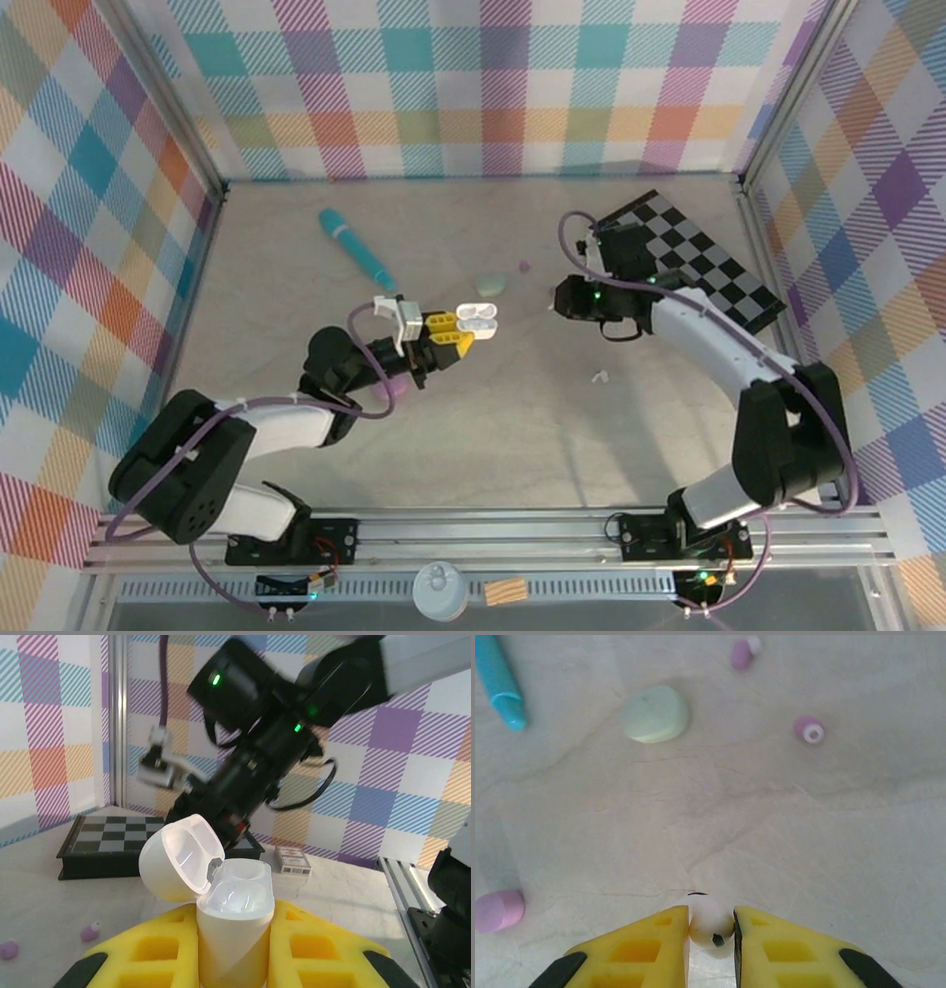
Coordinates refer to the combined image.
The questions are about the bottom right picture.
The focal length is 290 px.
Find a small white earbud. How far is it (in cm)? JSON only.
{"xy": [711, 918], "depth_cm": 8.8}
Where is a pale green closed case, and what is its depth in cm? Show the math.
Pixel: (654, 714)
Opposite edges: (623, 726), (686, 705)
Size in the image = √((686 - 623)² + (726 - 705)²) = 66 px
Actual size ≈ 5.7 cm
Distance = focal length × actual size / size in the image = 290 × 5.7 / 66 = 25.0 cm
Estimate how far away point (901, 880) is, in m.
0.174
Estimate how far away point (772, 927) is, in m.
0.074
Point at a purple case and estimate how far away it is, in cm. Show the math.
Pixel: (498, 911)
Opposite edges: (496, 892), (502, 928)
Size in the image = √((502 - 496)² + (928 - 892)²) = 36 px
Actual size ≈ 3.8 cm
Distance = focal length × actual size / size in the image = 290 × 3.8 / 36 = 30.6 cm
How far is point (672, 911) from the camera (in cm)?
8.4
